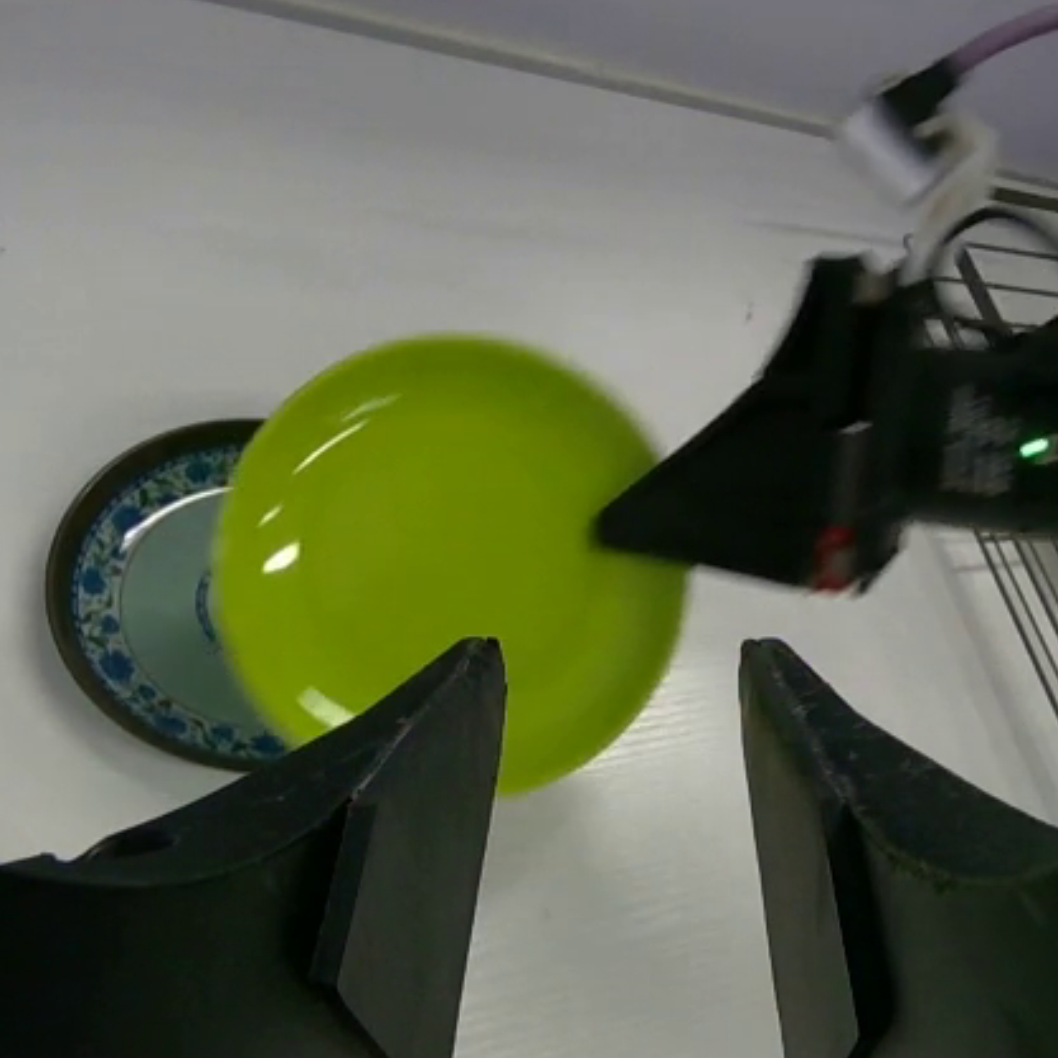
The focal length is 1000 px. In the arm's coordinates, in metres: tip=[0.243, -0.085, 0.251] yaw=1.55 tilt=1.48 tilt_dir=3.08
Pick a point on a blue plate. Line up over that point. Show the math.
Blue plate: pixel (117, 605)
Spot straight below the gripper: (337, 951)
Gap right in the picture ≈ -0.096 m
Gap up in the picture ≈ 0.106 m
Picture right, in the arm's axes = (cos(yaw), sin(yaw)) = (cos(1.55), sin(1.55)) = (0.021, 1.000)
Picture up, in the arm's axes = (-sin(yaw), cos(yaw)) = (-1.000, 0.021)
Move = gap right · picture right + gap up · picture up = -0.096 · (0.021, 1.000) + 0.106 · (-1.000, 0.021) = (-0.108, -0.094) m
New position = tip + move = (0.243, -0.085) + (-0.108, -0.094) = (0.135, -0.179) m
Distance to move = √((-0.108)² + (-0.094)²) = 0.143 m
Already lined up (within 0.02 m)? 0.143 ≥ 0.02, so no
